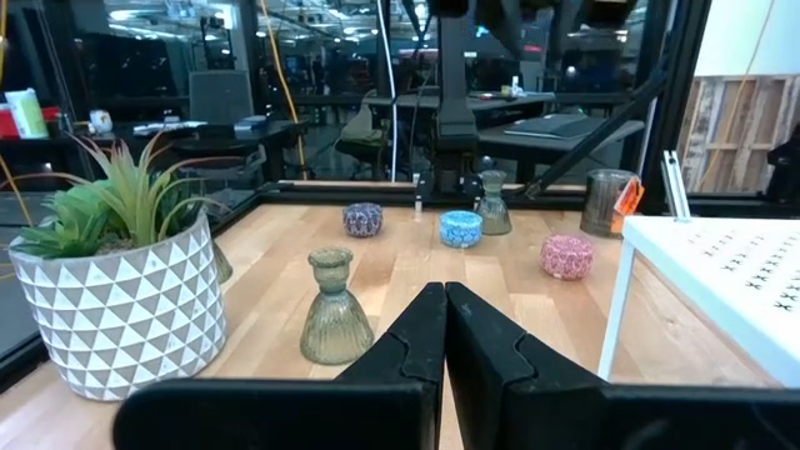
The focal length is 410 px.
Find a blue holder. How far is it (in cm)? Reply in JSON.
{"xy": [459, 224], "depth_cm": 58.8}
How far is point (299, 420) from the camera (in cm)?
3.6
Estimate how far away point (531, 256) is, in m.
0.57
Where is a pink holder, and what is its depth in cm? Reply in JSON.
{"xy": [568, 251], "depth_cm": 49.6}
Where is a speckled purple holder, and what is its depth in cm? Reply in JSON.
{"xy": [363, 214], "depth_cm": 62.9}
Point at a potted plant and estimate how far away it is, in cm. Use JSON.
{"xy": [115, 268], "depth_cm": 28.2}
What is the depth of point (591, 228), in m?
0.65
